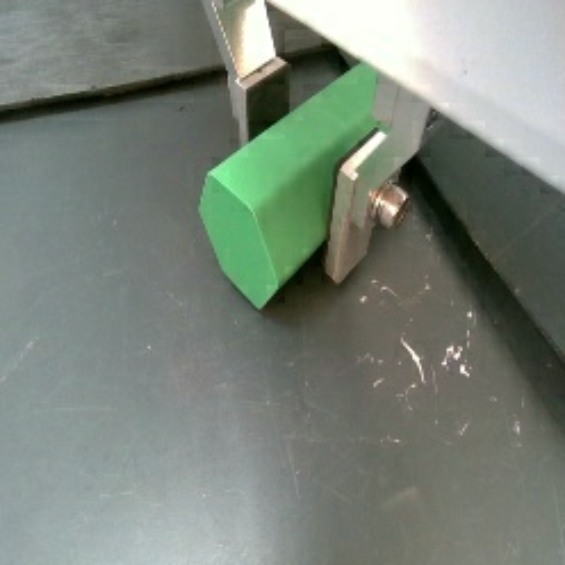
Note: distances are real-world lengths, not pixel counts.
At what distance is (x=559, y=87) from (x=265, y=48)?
104 millimetres

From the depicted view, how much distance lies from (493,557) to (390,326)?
6.0 cm

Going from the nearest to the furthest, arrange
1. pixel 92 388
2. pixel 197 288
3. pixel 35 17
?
pixel 92 388 < pixel 197 288 < pixel 35 17

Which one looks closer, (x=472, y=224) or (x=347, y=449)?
(x=347, y=449)

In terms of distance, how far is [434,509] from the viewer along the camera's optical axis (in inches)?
4.00

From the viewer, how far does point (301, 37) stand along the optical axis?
0.770ft

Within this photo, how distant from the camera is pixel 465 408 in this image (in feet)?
0.39

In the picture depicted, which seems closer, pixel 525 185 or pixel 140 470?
pixel 140 470

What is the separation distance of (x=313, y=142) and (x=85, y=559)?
0.390 ft

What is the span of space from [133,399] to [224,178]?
0.06 m

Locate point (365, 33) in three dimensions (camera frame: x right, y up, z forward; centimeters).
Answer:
(1.8, 4.0, 7.5)

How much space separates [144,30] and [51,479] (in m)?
0.19

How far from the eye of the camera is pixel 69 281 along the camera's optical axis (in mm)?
145

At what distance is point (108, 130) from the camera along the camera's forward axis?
0.20 m

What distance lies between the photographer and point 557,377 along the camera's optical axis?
121 millimetres

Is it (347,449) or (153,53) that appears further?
(153,53)

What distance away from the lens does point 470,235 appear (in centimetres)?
14.6

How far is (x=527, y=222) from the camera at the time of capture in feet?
0.43

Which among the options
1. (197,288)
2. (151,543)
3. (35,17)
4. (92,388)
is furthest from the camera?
(35,17)

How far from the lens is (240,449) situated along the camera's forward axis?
0.361 feet

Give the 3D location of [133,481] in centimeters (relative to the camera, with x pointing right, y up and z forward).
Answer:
(-4.4, -4.5, 10.5)

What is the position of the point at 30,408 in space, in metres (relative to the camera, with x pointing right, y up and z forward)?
(-0.084, -0.032, 0.116)

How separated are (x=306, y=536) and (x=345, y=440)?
2.5 centimetres
